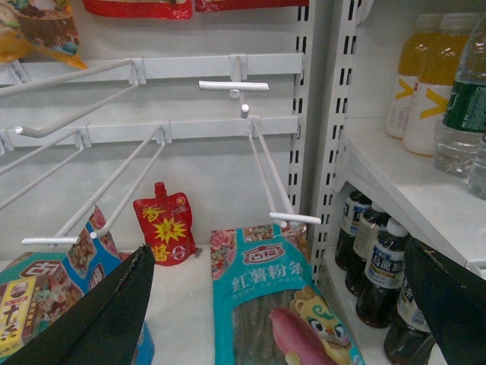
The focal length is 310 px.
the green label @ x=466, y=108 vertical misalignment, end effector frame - Down 1 inch.
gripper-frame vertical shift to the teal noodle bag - Down 12 inches.
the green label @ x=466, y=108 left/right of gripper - Right.
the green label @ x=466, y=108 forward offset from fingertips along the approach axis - 11 inches.
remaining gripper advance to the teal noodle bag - 8 inches.
